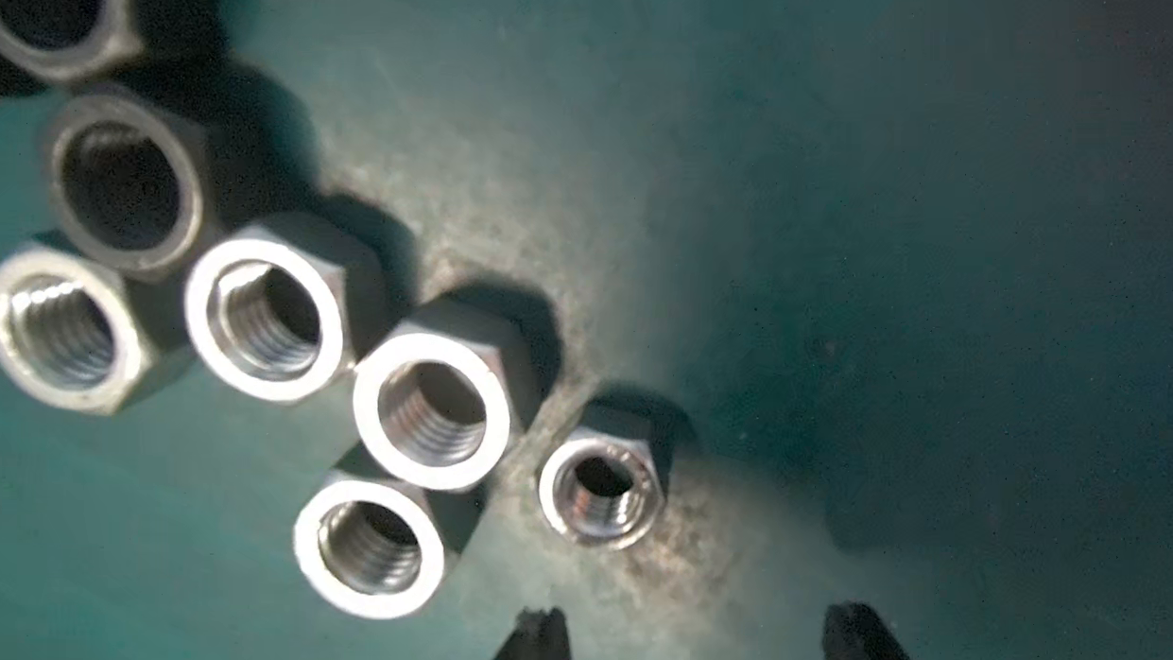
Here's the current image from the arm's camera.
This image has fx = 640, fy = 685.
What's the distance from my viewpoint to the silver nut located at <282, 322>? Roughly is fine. The silver nut located at <282, 322> sits about 4 in away.
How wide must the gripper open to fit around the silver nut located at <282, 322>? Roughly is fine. Best guess: 1 in.
